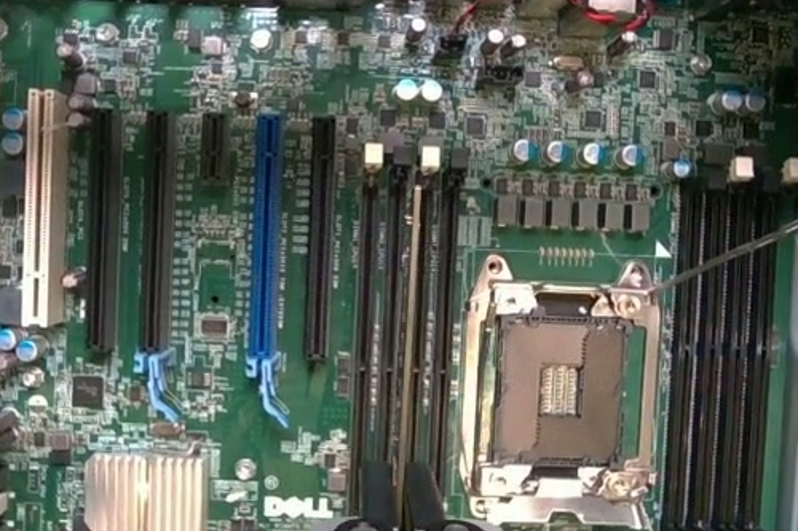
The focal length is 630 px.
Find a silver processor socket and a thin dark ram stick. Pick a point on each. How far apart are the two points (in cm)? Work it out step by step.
Silver processor socket: pixel (559, 383), depth ~ 24.6 cm
Thin dark ram stick: pixel (407, 334), depth ~ 24.1 cm
Difference across the image ~ 6.4 cm
Depth difference = 24.6 - 24.1 = 0.5 cm
Total distance = sqrt(difference across the image**2 + depth difference**2) = sqrt(6.4**2 + 0.5**2) = 6.4 cm
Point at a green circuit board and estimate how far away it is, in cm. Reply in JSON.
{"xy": [209, 48], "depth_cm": 23.9}
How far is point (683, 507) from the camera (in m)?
0.247
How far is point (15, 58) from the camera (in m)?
0.238
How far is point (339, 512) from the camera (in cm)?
24.5
